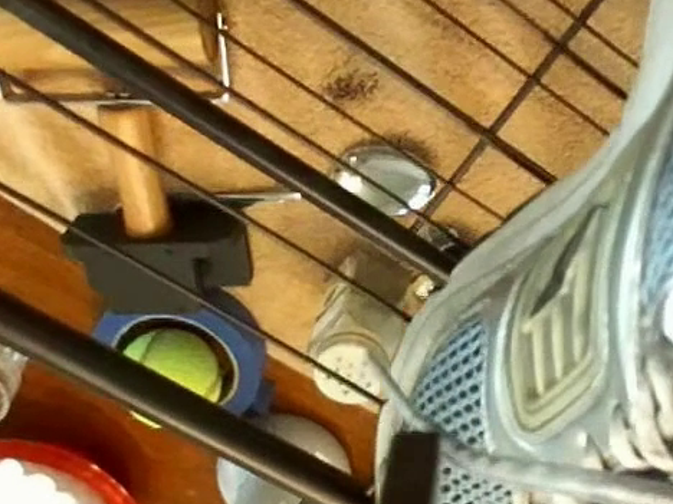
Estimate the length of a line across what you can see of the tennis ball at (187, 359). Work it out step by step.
True span ≈ 5.6 cm
Edge pixels: (141, 334), (222, 378)
Apparent span = √((222 − 141)² + (378 − 334)²) = 92 px
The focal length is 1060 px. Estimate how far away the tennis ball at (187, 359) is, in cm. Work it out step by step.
Distance from the camera = focal length × true span / apparent span = 1060 × 5.6 / 92 = 64.5 cm
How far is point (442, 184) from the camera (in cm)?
60.1
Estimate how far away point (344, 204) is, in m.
0.467
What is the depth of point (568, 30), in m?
0.518
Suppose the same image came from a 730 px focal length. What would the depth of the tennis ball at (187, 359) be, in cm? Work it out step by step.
Distance from the camera = focal length × true span / apparent span = 730 × 5.6 / 92 = 44.4 cm
